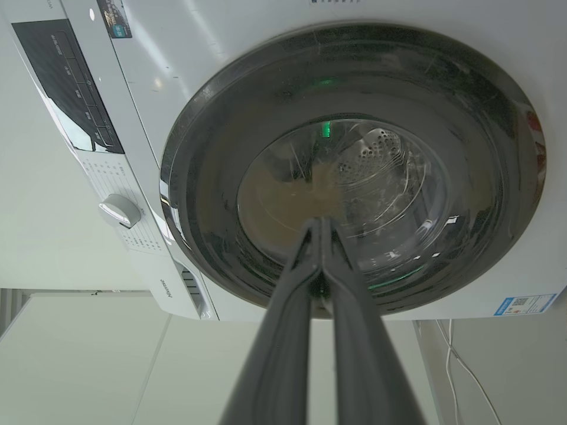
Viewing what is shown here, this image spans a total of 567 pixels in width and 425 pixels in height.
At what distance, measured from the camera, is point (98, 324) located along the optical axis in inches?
52.39

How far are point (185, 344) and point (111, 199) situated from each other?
94.8 cm

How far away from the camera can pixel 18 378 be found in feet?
3.922

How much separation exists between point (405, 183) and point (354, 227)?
0.368ft

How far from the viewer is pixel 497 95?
0.267 m

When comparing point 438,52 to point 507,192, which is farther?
point 507,192

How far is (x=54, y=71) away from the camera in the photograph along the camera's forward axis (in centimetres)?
36.9

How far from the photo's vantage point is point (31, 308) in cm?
143.4

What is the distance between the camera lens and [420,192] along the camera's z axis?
39.9 centimetres

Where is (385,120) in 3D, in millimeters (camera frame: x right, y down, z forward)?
(112, -103, 310)

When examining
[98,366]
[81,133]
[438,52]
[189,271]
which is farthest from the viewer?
[98,366]

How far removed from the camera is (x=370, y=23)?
26.5cm

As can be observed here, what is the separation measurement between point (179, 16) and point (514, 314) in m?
0.773

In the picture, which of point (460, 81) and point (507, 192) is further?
point (507, 192)

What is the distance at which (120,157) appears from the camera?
421mm

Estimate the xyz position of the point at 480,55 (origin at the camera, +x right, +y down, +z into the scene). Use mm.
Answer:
(198, -160, 266)

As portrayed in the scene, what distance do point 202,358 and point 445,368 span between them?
0.988 metres

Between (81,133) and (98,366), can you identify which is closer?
(81,133)

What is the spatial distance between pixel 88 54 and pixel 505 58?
1.526ft

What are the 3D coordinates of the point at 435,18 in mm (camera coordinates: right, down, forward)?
(149, -192, 263)

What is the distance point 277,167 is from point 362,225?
0.177m

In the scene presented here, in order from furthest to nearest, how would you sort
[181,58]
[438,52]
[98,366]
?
[98,366]
[181,58]
[438,52]

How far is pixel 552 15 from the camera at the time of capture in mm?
253
